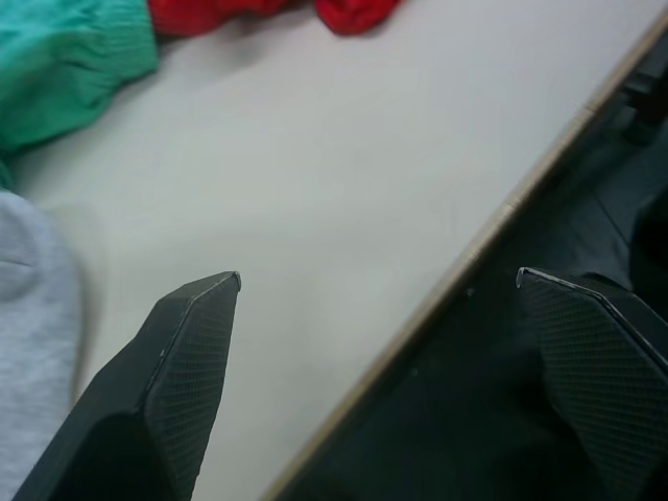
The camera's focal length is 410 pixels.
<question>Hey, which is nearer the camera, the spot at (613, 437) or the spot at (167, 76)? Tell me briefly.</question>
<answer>The spot at (613, 437), it seems.</answer>
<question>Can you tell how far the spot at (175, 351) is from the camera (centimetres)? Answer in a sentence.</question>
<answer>The spot at (175, 351) sits about 6 cm away.</answer>
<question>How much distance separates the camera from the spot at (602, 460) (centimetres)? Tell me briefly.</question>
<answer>Roughly 7 cm from the viewpoint.</answer>
